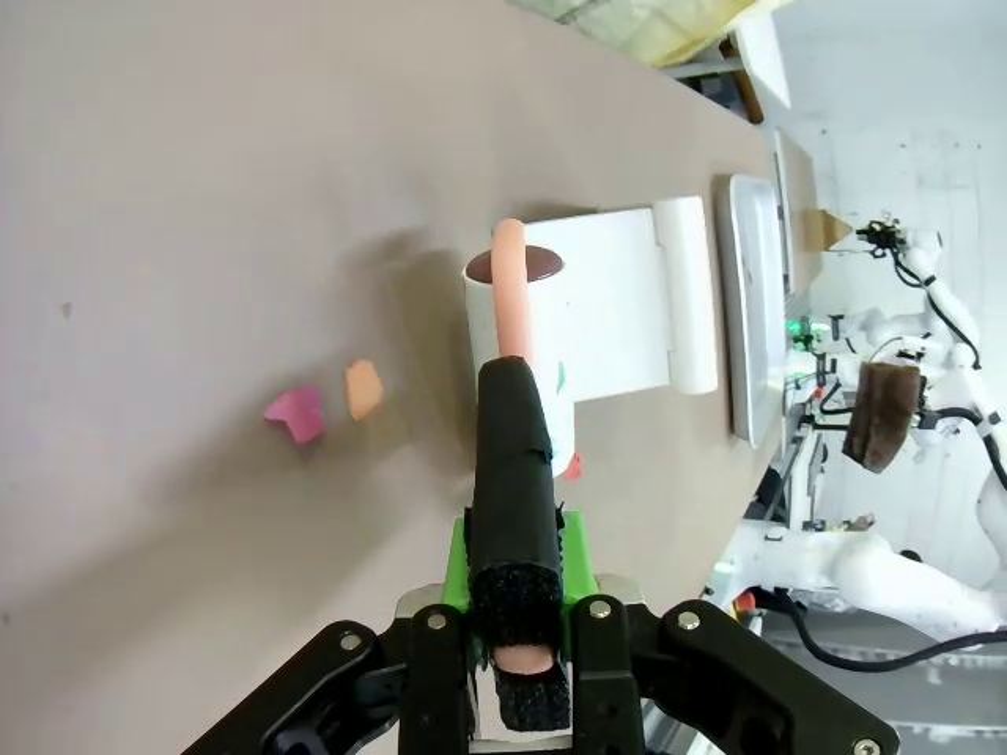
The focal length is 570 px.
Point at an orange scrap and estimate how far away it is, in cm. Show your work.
Location: (364, 389)
Endpoints: (360, 361), (368, 414)
Size in pixels = sqrt((368 - 360)^2 + (414 - 361)^2) = 54 px
Physical size ≈ 2.2 cm
Depth = focal length * physical size / size in pixels = 570 * 2.2 / 54 = 23.2 cm
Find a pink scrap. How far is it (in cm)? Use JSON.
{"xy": [296, 412], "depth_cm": 20.2}
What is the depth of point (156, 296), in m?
0.15
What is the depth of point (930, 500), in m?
3.17
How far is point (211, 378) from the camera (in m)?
0.17
